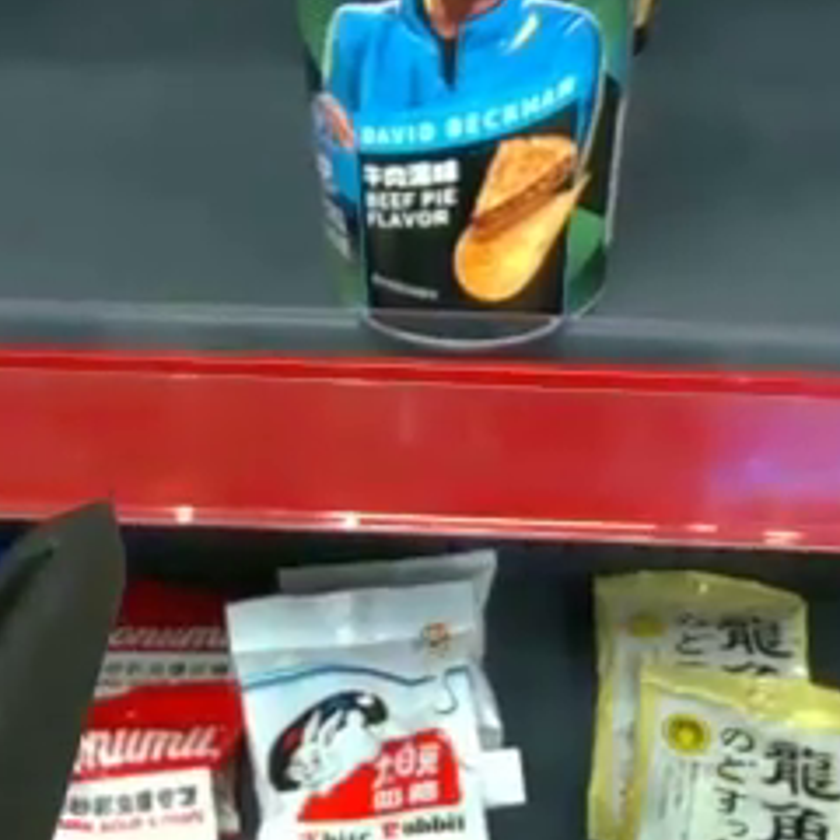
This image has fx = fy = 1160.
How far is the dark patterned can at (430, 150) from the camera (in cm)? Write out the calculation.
Physical size ≈ 6.1 cm
Edge pixels: (316, 150), (621, 150)
Size in pixels = 621 - 316 = 305 px
Distance = focal length · physical size / size in pixels = 1160 · 6.1 / 305 = 23.2 cm
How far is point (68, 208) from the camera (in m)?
0.299
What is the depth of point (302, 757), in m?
0.622
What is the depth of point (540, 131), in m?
0.219
